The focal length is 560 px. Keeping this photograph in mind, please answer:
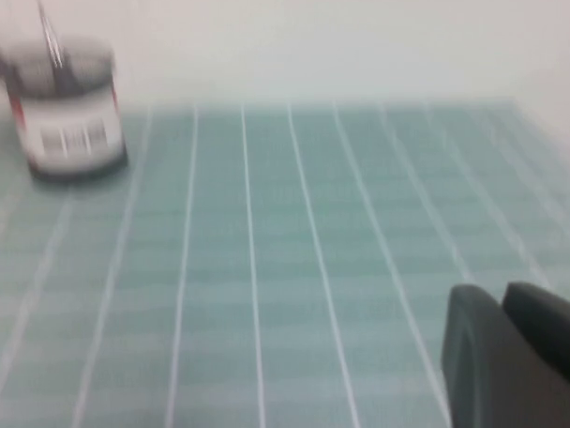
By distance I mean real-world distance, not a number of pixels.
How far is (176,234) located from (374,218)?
148 millimetres

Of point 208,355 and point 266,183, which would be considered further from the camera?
point 266,183

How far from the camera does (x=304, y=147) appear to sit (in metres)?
0.512

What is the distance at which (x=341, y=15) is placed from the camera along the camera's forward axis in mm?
553

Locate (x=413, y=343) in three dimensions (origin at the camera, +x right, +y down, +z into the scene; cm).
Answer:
(7.4, 7.5, 32.8)

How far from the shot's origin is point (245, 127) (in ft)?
1.762

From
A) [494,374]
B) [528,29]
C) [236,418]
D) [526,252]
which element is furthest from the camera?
[528,29]

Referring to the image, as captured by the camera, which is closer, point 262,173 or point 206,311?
point 206,311

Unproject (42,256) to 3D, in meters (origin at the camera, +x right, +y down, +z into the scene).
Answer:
(-0.154, 0.027, 0.358)

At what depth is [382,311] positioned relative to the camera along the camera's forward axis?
34.7 cm

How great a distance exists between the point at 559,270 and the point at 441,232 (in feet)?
0.268

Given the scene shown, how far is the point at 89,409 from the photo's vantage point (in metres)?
0.279

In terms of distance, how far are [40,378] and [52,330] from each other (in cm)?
3.2

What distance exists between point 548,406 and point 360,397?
0.235 metres

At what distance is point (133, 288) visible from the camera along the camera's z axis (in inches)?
13.72

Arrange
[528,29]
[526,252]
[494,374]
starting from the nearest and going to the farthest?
[494,374]
[526,252]
[528,29]

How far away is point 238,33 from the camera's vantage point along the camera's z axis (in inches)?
21.90

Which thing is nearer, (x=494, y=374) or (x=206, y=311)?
(x=494, y=374)

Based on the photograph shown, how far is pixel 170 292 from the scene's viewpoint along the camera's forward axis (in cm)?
34.9

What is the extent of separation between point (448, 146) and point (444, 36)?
4.81 inches

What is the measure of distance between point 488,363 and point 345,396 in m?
0.220

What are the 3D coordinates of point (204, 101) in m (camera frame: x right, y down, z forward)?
(-0.084, -0.117, 0.589)

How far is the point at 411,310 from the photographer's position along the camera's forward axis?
350 mm
